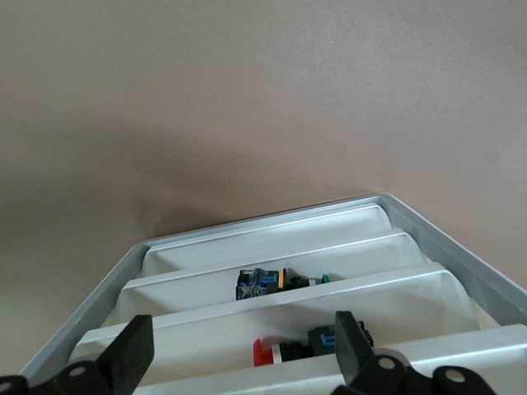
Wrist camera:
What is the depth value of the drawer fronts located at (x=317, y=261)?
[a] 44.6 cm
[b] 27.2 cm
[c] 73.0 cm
[b]
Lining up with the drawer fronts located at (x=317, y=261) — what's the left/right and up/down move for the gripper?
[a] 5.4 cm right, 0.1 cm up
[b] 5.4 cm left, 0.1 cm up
[a]
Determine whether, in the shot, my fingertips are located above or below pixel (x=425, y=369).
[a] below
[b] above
[b]
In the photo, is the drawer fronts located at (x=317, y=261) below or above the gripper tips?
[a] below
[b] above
[b]
